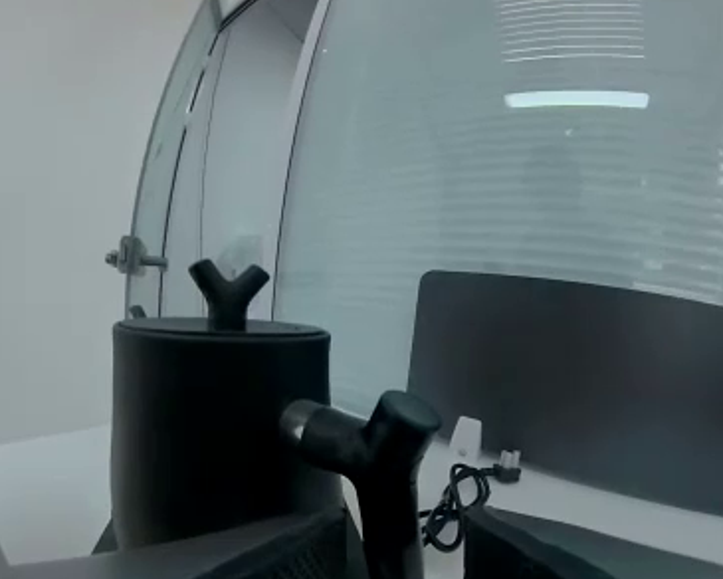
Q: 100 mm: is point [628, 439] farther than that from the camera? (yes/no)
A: yes
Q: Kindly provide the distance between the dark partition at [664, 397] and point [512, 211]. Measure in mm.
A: 311 mm
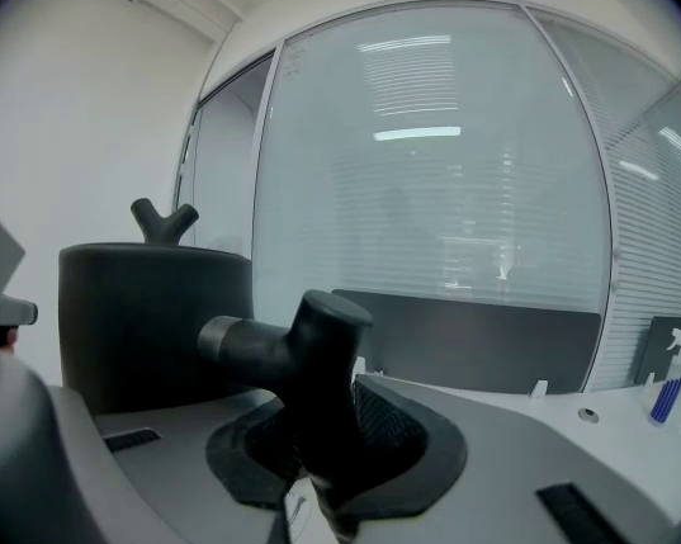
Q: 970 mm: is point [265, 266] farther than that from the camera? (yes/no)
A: no
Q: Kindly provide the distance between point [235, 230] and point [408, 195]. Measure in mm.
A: 1618 mm
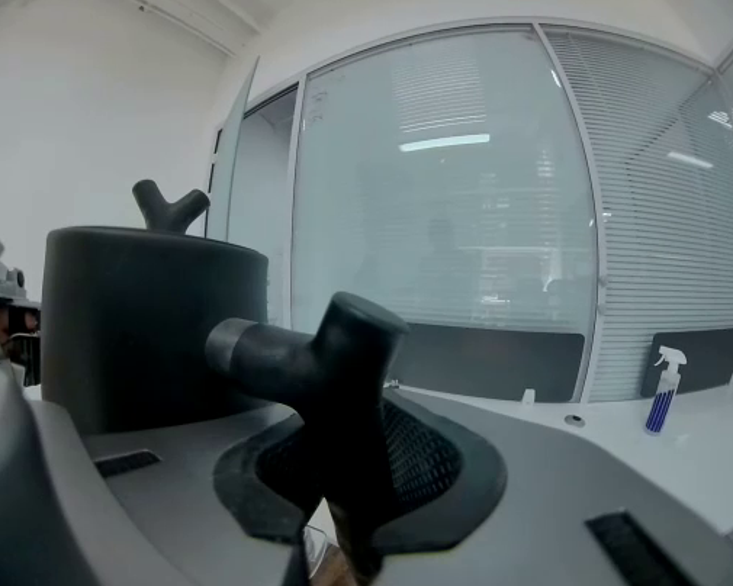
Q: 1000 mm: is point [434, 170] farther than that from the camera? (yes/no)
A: no
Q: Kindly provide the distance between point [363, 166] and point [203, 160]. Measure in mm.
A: 1579 mm
